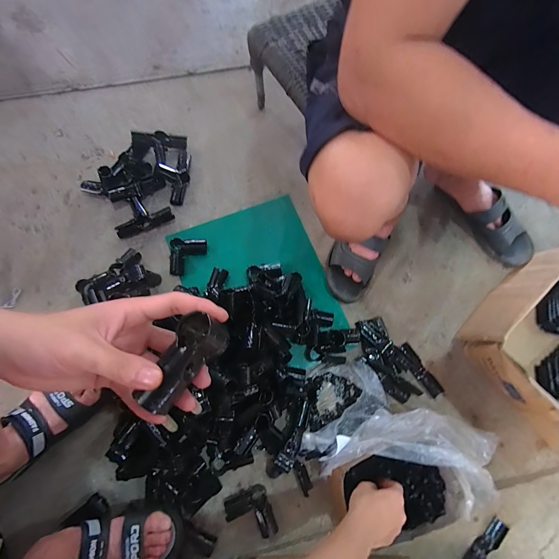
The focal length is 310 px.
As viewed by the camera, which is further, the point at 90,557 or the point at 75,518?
the point at 75,518

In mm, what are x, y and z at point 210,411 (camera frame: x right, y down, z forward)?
(-119, 228, 538)

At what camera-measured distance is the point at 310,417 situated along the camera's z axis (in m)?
0.646

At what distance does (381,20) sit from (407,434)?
60.3cm

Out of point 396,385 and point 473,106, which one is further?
point 396,385

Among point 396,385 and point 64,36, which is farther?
point 64,36

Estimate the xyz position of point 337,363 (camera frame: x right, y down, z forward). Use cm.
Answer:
(12.6, 18.1, 67.4)

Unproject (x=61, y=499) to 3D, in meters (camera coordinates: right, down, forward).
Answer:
(-0.414, 0.418, 0.592)

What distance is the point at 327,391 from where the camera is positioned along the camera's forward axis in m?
0.675

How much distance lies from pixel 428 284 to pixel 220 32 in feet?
3.035

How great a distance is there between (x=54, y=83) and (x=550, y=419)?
1.354m

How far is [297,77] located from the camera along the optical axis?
0.636 metres

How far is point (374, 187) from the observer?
33.6cm

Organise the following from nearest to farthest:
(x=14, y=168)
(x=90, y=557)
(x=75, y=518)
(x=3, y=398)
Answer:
(x=90, y=557), (x=75, y=518), (x=3, y=398), (x=14, y=168)

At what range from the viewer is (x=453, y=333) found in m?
0.718

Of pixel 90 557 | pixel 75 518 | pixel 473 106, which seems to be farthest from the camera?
pixel 75 518

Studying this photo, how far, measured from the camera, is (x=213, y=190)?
78.8 cm

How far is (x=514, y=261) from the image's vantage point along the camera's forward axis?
752 millimetres

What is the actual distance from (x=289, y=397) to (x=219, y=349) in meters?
0.419

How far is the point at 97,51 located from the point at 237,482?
1.140m

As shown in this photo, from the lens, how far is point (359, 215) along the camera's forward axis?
35.2 centimetres

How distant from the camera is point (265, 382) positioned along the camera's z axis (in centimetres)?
58.5

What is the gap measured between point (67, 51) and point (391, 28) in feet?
3.220
